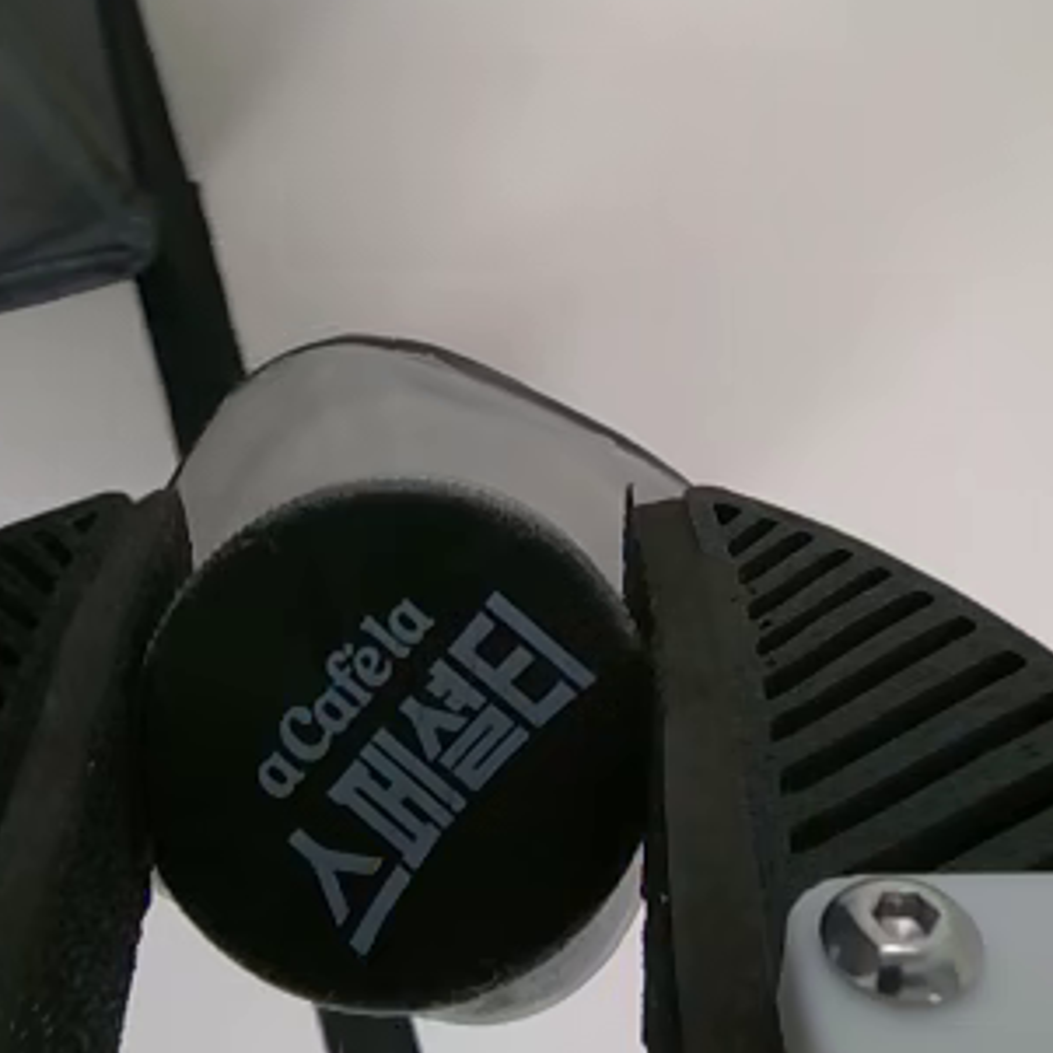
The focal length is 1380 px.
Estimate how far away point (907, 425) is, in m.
0.31
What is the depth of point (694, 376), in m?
0.31
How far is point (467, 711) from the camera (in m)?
0.09
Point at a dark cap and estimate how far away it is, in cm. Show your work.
Position in the image: (393, 687)
Endpoints: (395, 484), (395, 1009)
Apparent span = 1009 - 484 = 525 px
True span ~ 3.7 cm
Depth = focal length * true span / apparent span = 1380 * 3.7 / 525 = 9.7 cm
